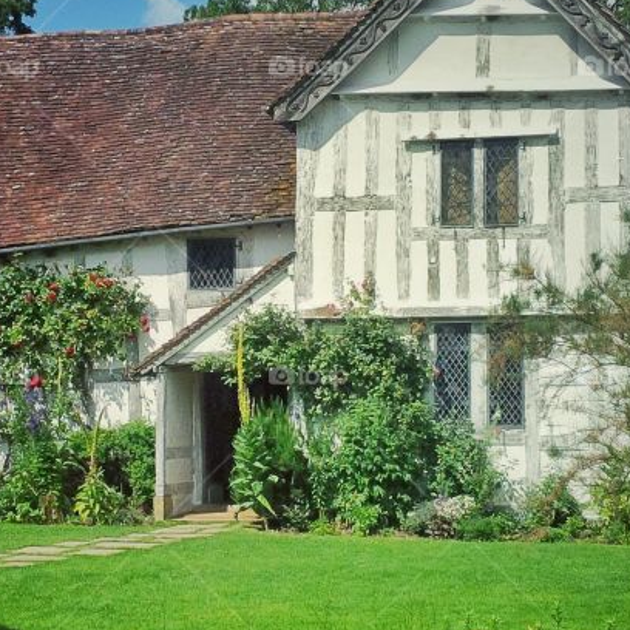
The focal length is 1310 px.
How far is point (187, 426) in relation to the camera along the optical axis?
1819 cm

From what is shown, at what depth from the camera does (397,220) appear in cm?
1701

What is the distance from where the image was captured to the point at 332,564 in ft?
41.4

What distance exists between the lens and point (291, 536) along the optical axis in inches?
589

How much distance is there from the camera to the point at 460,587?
36.5 feet

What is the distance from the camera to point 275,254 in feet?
59.8

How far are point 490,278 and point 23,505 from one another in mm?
6968

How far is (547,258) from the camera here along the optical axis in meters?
16.7

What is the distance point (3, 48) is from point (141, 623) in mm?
15901

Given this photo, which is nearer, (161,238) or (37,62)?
(161,238)

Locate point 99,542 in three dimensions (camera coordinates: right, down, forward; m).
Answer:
(-2.39, 2.52, 14.43)

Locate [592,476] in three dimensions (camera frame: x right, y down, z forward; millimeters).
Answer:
(3366, 1965, 16027)

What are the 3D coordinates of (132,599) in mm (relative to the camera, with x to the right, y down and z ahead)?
(-1485, 2312, 10564)

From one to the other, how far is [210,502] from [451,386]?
4.19 metres

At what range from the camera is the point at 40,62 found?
22.6m

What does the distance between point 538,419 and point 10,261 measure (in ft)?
26.8

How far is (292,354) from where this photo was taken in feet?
54.5

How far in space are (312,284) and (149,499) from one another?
3.73 m

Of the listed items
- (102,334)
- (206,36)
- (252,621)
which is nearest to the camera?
(252,621)

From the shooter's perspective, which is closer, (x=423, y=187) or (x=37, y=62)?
(x=423, y=187)

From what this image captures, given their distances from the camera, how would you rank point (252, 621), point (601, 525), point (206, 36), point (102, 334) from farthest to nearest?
point (206, 36) > point (102, 334) > point (601, 525) > point (252, 621)

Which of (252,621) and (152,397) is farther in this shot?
(152,397)

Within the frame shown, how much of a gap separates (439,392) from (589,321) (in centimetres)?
866
